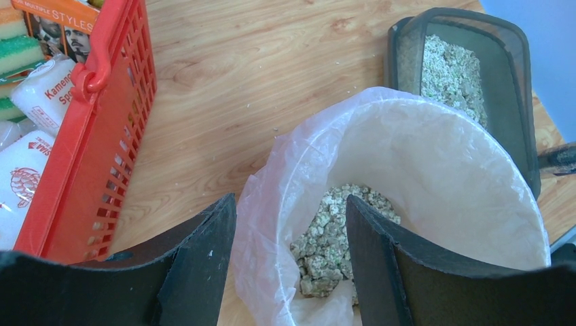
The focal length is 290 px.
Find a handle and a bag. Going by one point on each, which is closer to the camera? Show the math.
Handle: pixel (557, 159), depth ≈ 49.2 cm
Bag: pixel (388, 142), depth ≈ 31.8 cm
Depths: 31.8 < 49.2
Answer: bag
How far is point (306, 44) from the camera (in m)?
0.52
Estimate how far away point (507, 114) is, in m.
0.54
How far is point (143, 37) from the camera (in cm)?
31.0
